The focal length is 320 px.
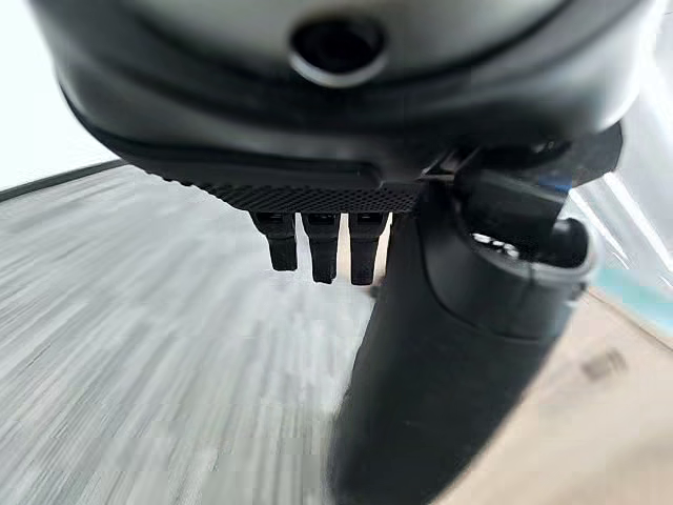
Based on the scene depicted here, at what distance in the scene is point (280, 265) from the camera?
157 millimetres

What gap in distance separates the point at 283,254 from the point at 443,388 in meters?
0.10

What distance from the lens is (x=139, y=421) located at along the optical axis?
52.1 centimetres

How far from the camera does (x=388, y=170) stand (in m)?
0.06

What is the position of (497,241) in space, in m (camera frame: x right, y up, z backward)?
(0.030, 0.005, -0.064)

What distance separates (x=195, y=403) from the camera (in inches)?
23.64

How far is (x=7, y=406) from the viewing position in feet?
1.42

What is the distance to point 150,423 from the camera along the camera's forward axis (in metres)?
0.53

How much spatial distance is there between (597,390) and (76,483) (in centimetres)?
65.8

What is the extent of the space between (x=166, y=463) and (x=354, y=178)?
61.4 centimetres

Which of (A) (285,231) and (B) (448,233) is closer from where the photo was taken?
(B) (448,233)

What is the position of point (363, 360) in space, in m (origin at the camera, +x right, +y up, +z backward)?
(0.003, -0.027, -0.090)

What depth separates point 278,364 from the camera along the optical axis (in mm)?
806

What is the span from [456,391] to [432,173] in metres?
0.05

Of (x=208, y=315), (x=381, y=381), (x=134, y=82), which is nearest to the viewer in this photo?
(x=134, y=82)

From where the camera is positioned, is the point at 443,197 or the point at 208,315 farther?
the point at 208,315

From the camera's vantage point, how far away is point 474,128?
5.6 centimetres

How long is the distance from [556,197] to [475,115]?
0.02 meters

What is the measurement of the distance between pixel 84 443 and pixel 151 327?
0.845 ft

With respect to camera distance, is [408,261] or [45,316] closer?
[408,261]

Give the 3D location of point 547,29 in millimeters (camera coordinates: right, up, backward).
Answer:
(28, 34, -46)

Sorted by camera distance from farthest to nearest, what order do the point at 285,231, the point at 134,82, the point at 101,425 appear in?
1. the point at 101,425
2. the point at 285,231
3. the point at 134,82

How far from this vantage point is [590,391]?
357mm
